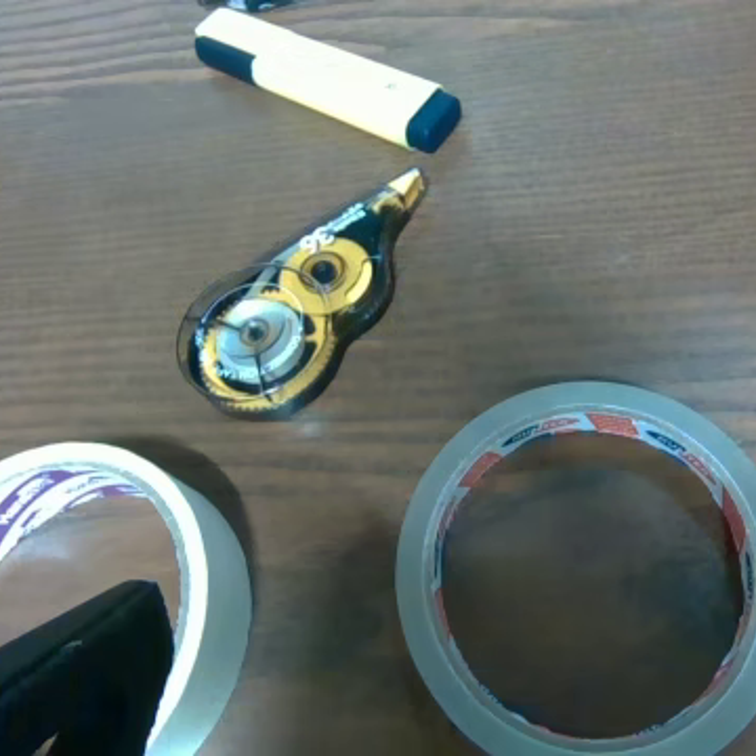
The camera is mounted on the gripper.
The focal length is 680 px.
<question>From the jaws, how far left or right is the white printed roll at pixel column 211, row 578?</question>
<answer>For the white printed roll at pixel column 211, row 578: 2.5 in left.</answer>
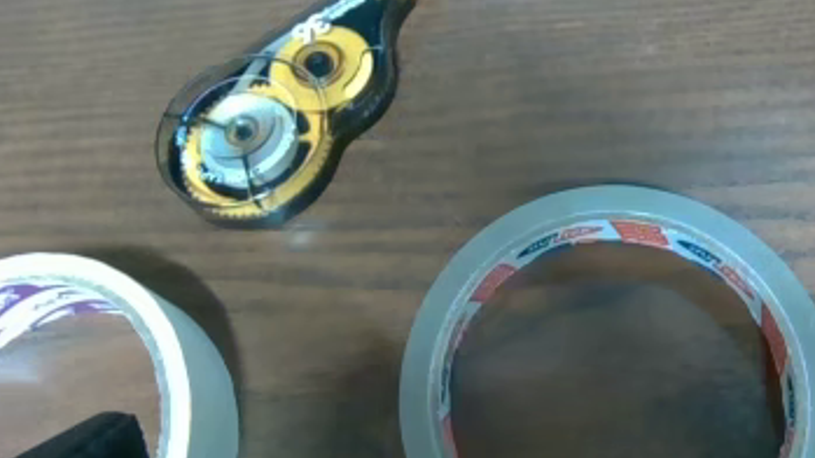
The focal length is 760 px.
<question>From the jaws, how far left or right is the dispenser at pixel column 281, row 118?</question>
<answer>For the dispenser at pixel column 281, row 118: 2.2 in left.</answer>
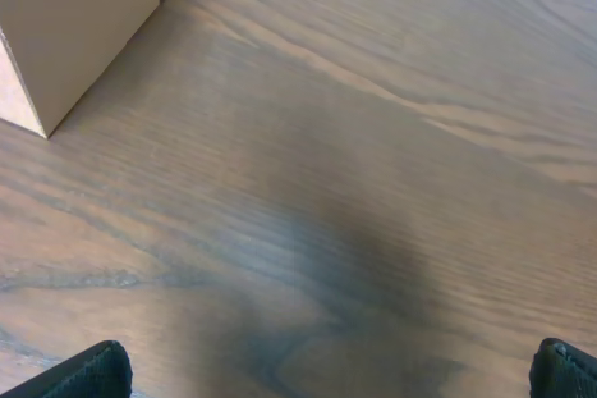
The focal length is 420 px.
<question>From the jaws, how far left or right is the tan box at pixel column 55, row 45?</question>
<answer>For the tan box at pixel column 55, row 45: 5.2 in left.</answer>
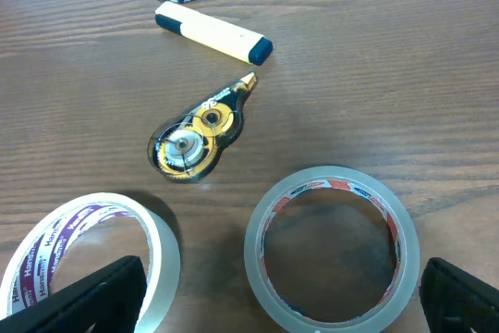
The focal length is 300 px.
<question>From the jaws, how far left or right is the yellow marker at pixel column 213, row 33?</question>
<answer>For the yellow marker at pixel column 213, row 33: 2.2 in left.</answer>
